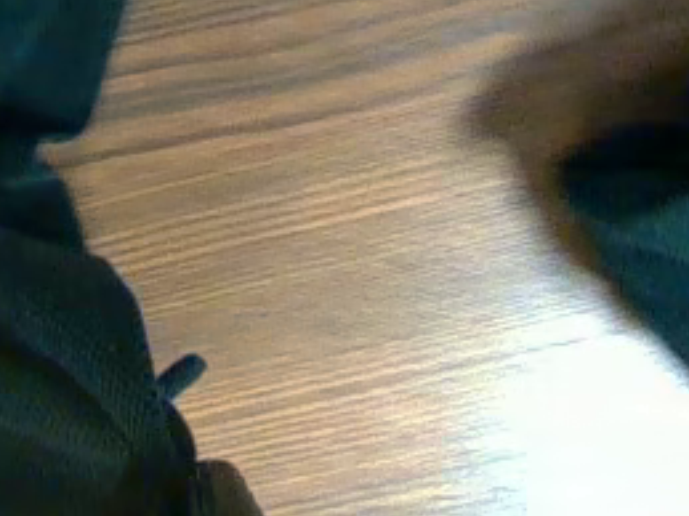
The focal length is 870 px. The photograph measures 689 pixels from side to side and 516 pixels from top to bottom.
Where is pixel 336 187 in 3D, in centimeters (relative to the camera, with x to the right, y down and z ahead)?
(-0.3, -1.9, 22.8)

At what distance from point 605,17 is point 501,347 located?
0.289 ft

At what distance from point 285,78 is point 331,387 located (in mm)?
82

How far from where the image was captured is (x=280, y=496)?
23.8 cm

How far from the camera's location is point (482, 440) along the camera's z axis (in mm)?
241

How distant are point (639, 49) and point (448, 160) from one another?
55mm

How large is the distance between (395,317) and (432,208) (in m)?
0.030

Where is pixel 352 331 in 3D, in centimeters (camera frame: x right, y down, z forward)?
(0.1, 1.9, 23.4)

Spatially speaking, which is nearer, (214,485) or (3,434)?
(214,485)

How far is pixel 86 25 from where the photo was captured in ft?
0.703

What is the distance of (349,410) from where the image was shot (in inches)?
9.31

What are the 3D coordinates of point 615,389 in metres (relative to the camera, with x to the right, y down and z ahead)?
(0.068, 0.033, 0.243)

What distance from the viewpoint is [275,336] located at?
23.2 centimetres

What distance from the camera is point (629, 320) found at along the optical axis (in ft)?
0.789

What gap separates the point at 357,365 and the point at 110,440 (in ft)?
0.220

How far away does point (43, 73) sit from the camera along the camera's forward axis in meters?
0.214

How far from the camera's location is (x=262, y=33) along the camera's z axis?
0.221 m

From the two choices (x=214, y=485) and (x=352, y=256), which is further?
(x=352, y=256)

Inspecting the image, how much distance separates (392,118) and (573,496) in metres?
0.110

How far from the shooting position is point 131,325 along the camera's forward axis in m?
0.219
